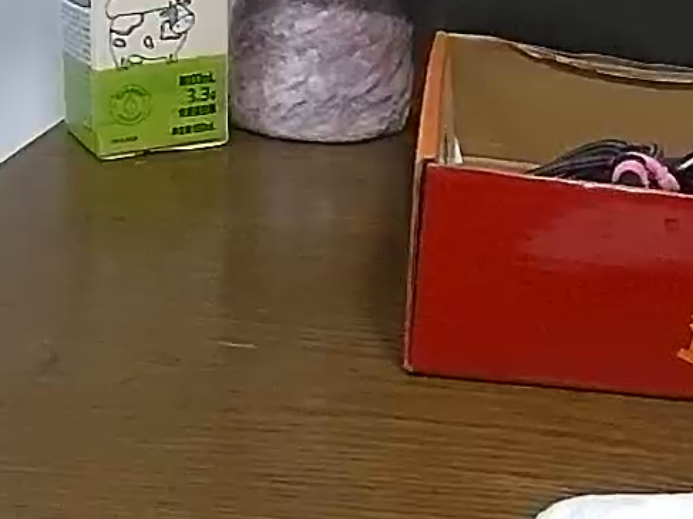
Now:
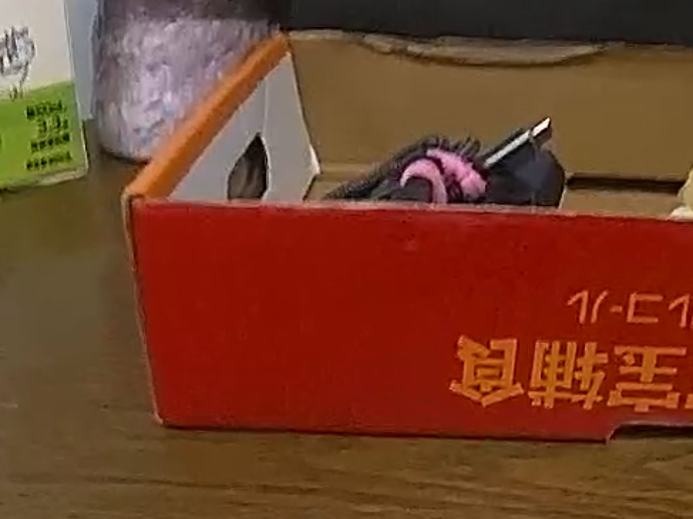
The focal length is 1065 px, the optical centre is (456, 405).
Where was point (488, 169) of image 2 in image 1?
[682, 172]
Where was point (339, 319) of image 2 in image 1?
[596, 286]
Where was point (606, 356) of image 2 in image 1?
out of view
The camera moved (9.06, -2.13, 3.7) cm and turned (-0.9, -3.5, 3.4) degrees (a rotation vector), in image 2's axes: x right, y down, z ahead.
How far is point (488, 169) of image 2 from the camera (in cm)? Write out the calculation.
Same point in image 1: (682, 172)
Lens distortion: too large to triangulate
Estimated depth ≈ 34.0 cm
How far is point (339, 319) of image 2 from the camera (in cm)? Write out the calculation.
Same point in image 1: (596, 286)
Lens distortion: small
Corrected for the turn = (596, 286) rotated by (0.9, 3.5, -3.4) degrees = (655, 258)
Parallax in x = 655 - 339 = 316 px
Pixels from centre = 655 - 456 = 199 px
Depth = (focal length · move right - pixels from centre · move ahead) / parallax = (1065 · 9.06 - 199 · 3.7) / 316 = (9648.9 - 736.3) / 316 = 8912.6 / 316 = 28.2 cm
